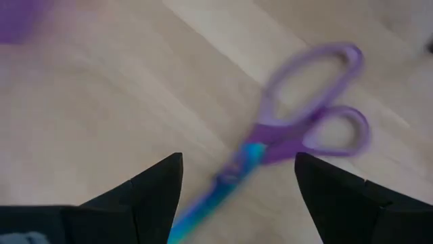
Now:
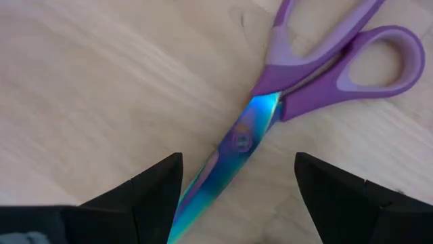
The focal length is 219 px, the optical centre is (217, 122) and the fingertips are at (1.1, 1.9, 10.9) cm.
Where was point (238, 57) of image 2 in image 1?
[237, 116]
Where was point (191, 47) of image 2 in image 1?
[204, 104]
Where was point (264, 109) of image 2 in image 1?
[253, 151]
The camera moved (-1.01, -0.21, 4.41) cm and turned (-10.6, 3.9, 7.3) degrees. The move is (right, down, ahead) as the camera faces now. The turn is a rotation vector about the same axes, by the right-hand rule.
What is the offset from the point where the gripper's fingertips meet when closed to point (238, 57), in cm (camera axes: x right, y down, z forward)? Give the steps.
In image 1: (237, 116)
Lens distortion: small
With the camera's turn undone = (237, 116) rotated by (10.6, -3.9, -7.3) degrees = (219, 73)
Disparity in x = 219 − 238 = -19 px
Pixels from centre = 219 − 217 = 2 px
Depth = (focal length × move right − pixels from centre × move ahead) / disparity = (219 × (-1.01) − 2 × 4.41) / (-19) = (-221.19 − 8.82) / (-19) = -230.01 / (-19) = 12.1 cm
Right of the camera = (x − centre x) × depth / focal length = (238 − 217) × 12.1 / 219 = 1.2 cm
Down from the camera = (y − centre y) × depth / focal length = (57 − 122) × 12.1 / 219 = -3.6 cm
From the fingertips = (right, down, depth) − fingertips = (1.2, -3.6, 12.1) − (1.1, 1.9, 10.9) = (0.1, -5.5, 1.2) cm
Would closing now pinch that exact spot? no
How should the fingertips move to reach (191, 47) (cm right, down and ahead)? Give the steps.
In image 1: (204, 104)
Lens distortion: small
With the camera's turn undone = (204, 104) rotated by (10.6, -3.9, -7.3) degrees = (183, 65)
Disparity in y = 65 − 47 = 18 px
Pixels from centre = 65 − 122 = -57 px
Depth = (focal length × move down − pixels from centre × move ahead) / disparity = (219 × (-0.21) − (-57) × 4.41) / 18 = (-45.99 − (-251.37)) / 18 = 205.38 / 18 = 11.4 cm
Right of the camera = (x − centre x) × depth / focal length = (191 − 217) × 11.4 / 219 = -1.4 cm
Down from the camera = (y − centre y) × depth / focal length = (47 − 122) × 11.4 / 219 = -3.9 cm
From the fingertips = (right, down, depth) − fingertips = (-1.4, -3.9, 11.4) − (1.1, 1.9, 10.9) = (-2.5, -5.8, 0.5) cm
Would closing now pinch that exact spot? no
